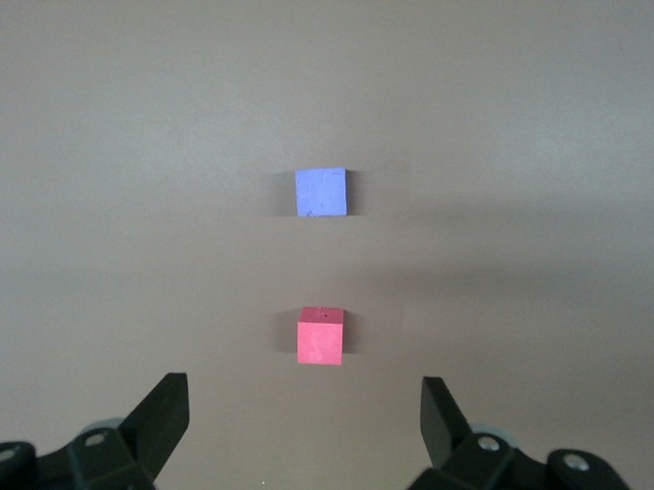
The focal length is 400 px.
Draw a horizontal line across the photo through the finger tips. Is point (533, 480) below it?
Yes
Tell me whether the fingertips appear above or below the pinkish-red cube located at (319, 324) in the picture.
Below
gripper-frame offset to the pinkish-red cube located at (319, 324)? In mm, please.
left 5, down 69 and forward 360
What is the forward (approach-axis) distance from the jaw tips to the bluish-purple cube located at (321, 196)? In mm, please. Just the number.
339
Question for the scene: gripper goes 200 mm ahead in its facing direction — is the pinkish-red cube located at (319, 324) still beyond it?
Yes
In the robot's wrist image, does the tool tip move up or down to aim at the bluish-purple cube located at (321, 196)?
up
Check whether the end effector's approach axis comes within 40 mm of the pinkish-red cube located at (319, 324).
No
